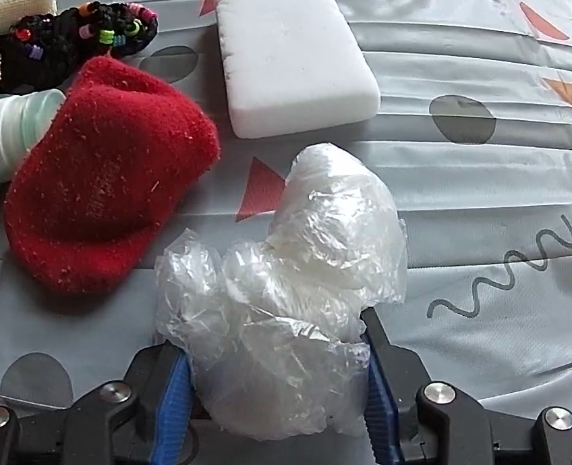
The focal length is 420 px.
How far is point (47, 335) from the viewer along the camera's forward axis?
0.124 meters

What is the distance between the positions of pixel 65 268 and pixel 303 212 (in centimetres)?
8.3

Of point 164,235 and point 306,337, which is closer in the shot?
point 306,337

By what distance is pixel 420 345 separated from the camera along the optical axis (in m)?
0.122

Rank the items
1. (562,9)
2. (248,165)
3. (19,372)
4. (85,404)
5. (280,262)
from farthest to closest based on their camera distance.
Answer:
(562,9)
(248,165)
(19,372)
(280,262)
(85,404)

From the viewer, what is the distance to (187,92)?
174mm

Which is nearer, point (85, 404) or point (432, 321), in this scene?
point (85, 404)

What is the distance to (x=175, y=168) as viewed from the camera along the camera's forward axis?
127 mm

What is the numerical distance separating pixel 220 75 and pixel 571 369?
0.187 m

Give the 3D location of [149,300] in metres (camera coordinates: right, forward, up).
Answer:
(-0.045, 0.130, -0.023)

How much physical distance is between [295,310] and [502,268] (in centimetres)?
8.6

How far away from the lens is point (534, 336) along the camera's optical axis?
0.119 meters

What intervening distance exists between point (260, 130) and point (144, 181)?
0.048 meters

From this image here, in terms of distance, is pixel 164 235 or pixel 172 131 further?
pixel 164 235

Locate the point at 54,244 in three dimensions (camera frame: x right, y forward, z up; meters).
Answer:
(-0.079, 0.127, -0.005)

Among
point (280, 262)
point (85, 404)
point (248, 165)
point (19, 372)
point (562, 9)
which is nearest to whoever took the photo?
point (85, 404)

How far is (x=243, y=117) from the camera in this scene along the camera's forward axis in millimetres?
144

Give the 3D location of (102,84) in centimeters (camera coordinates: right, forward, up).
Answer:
(-6.2, 12.4, 5.0)

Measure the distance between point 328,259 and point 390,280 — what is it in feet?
0.056

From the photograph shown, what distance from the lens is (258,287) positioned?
87 mm

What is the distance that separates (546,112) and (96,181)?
7.62 inches

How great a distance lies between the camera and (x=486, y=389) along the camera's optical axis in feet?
0.371

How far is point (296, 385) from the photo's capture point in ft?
0.292
